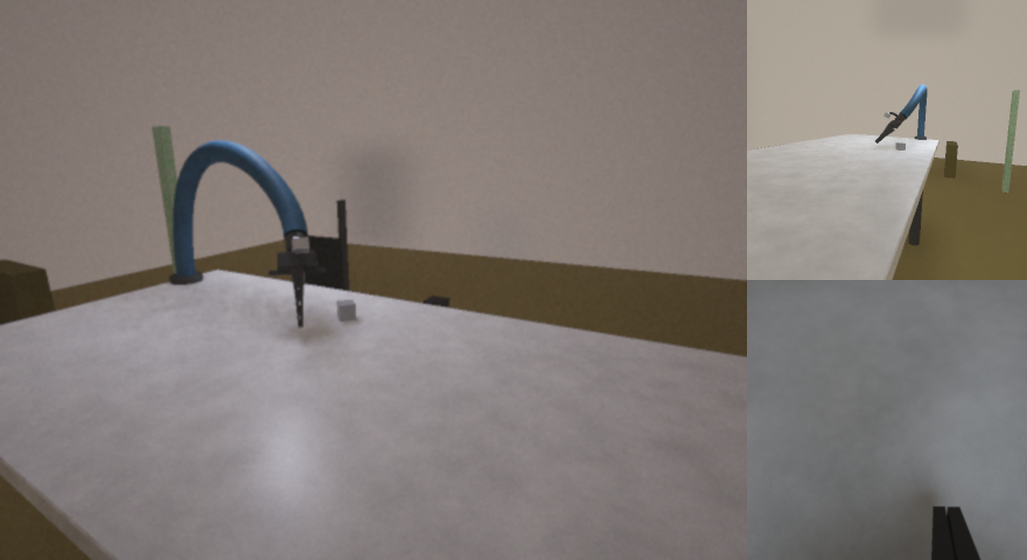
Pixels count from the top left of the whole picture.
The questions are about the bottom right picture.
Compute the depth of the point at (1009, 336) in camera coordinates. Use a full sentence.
The point at (1009, 336) has a depth from the camera of 22.4 centimeters.
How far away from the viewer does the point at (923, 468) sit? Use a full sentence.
The point at (923, 468) appears at a camera distance of 17.3 centimeters.
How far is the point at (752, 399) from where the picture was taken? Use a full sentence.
Looking through the camera, the point at (752, 399) is about 20.6 centimeters away.
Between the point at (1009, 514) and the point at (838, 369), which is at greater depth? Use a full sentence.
When the point at (1009, 514) and the point at (838, 369) are compared by camera distance, the farther is the point at (838, 369).
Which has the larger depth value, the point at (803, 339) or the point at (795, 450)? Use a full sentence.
Looking at the point at (803, 339) and the point at (795, 450), the one further back is the point at (803, 339).
